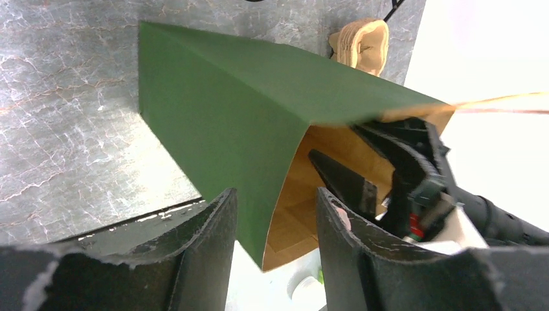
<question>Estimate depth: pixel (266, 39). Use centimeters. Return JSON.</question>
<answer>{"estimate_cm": 43.2}</answer>
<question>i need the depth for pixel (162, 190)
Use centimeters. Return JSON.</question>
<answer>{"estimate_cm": 41.4}</answer>
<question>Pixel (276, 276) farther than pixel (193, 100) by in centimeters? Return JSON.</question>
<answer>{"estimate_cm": 47.6}</answer>
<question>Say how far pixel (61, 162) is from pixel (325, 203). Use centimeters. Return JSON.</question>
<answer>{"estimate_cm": 33.5}</answer>
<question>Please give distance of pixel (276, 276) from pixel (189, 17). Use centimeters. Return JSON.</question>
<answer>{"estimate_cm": 60.6}</answer>
